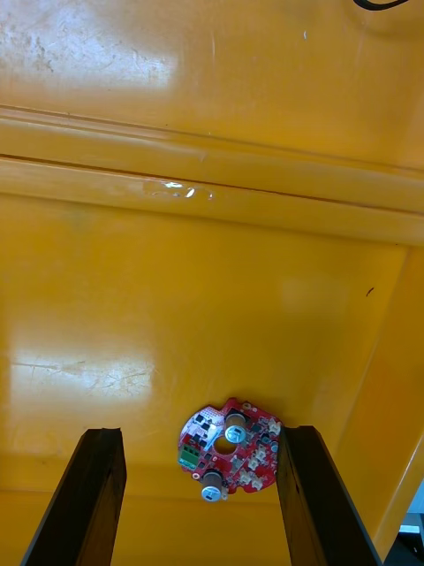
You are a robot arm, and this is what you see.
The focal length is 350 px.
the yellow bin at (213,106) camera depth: 20.2 centimetres.
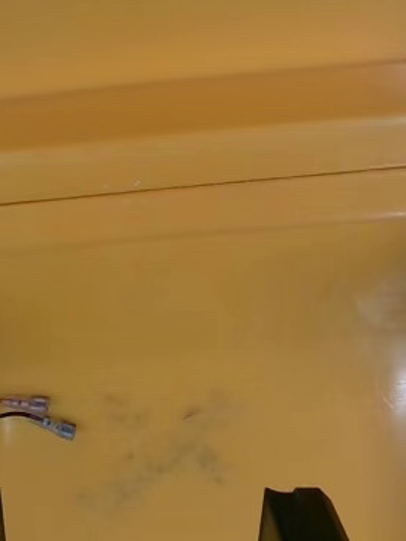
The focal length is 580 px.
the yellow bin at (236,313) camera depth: 25.2 centimetres.
